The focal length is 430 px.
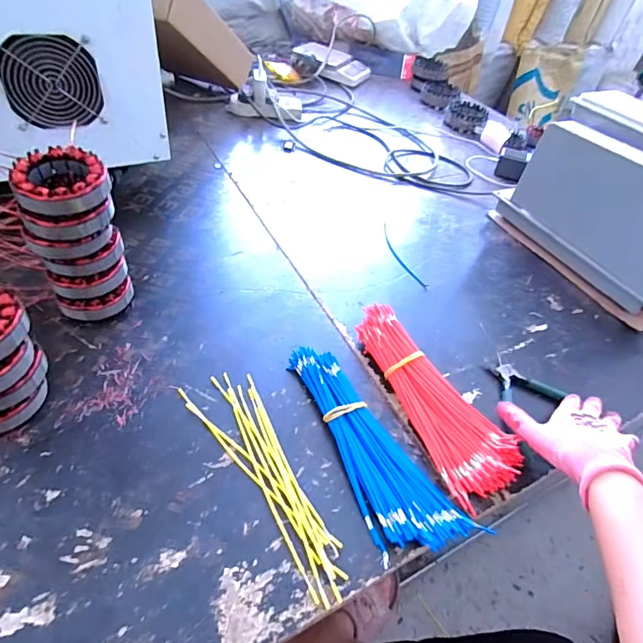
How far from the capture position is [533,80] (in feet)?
5.962

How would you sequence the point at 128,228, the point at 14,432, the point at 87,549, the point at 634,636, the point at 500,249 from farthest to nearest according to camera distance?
1. the point at 500,249
2. the point at 128,228
3. the point at 14,432
4. the point at 87,549
5. the point at 634,636

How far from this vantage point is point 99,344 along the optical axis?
519 mm

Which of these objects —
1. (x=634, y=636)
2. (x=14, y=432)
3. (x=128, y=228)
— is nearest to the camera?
(x=634, y=636)

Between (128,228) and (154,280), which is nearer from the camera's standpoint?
(154,280)

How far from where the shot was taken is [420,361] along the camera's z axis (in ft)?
1.680

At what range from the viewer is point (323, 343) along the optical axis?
557mm

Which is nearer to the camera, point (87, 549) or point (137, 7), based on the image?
point (87, 549)

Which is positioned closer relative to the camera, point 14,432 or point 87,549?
point 87,549

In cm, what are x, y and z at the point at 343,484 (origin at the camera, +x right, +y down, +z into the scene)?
(2.2, 16.5, 43.1)

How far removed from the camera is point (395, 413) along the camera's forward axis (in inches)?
19.57

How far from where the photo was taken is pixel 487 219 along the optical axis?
0.849 metres

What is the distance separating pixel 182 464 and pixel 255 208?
18.37 inches

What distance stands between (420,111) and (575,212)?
668 millimetres

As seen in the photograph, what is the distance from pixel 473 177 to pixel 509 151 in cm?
10.4

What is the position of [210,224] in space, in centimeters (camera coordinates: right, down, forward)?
(-18.3, -16.0, 70.3)

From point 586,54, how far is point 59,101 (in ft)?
7.481

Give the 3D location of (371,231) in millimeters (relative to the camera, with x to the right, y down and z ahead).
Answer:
(89, -161, 759)

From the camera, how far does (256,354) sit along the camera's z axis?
53.5 cm

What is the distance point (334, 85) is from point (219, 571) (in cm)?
124.0

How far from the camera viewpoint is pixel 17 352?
0.384 m

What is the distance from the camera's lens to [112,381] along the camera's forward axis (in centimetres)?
48.3
